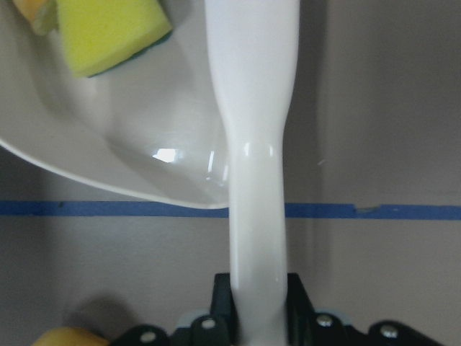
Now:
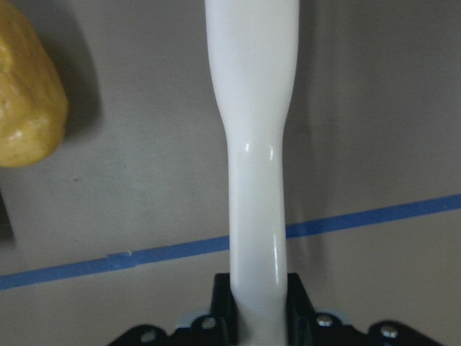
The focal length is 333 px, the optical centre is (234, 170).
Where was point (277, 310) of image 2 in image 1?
moved
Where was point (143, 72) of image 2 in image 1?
out of view
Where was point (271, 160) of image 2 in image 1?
moved
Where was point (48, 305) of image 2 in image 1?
out of view
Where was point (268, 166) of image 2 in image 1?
moved
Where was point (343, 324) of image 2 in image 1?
on the gripper
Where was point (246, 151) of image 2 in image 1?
moved
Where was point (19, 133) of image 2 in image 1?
out of view
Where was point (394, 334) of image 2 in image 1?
on the gripper
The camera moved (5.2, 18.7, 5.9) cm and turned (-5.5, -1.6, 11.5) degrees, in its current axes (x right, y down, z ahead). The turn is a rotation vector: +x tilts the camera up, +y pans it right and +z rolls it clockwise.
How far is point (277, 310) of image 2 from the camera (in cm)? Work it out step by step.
In image 1: it moved, so can't triangulate
Estimated depth ≈ 13.3 cm
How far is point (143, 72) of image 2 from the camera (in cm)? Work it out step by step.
In image 1: out of view, so can't triangulate
Estimated depth ≈ 19.4 cm
